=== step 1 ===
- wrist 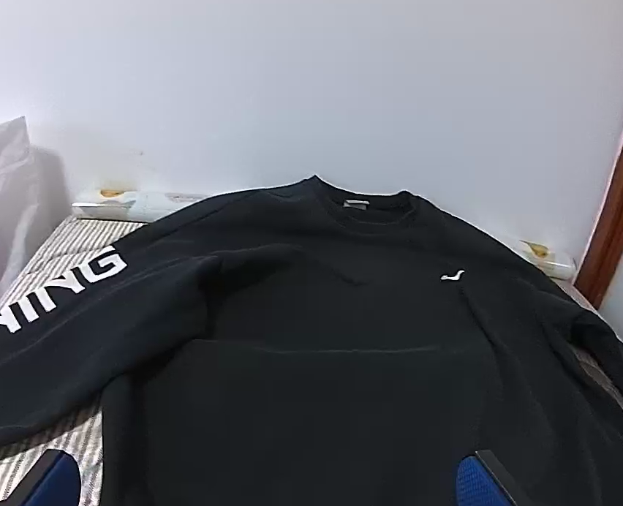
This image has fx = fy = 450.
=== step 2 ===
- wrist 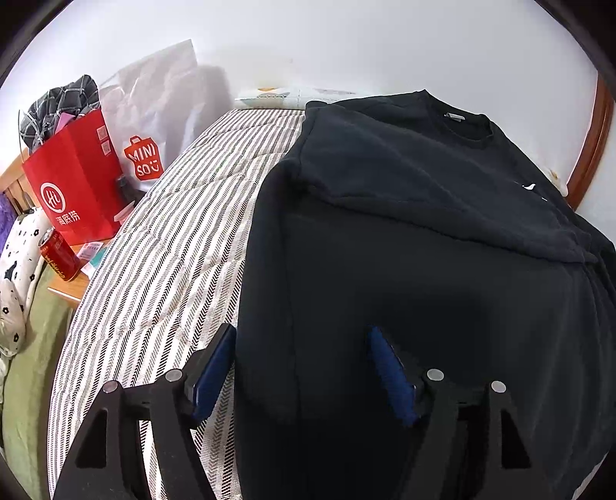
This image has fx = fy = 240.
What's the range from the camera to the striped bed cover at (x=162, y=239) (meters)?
The depth is 0.157 meters.
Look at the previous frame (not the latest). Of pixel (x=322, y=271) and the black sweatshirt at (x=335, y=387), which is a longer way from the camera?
It's pixel (x=322, y=271).
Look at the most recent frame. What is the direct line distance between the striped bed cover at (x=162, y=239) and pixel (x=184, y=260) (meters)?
I'd say 0.035 meters.
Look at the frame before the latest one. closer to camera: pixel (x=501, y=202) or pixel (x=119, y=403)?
It's pixel (x=119, y=403).
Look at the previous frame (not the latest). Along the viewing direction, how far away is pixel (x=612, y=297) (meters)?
The depth is 0.774 meters.
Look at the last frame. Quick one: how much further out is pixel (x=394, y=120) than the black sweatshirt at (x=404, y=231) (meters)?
Looks like 0.138 meters.
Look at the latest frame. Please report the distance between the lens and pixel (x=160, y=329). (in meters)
It's 0.114 meters away.
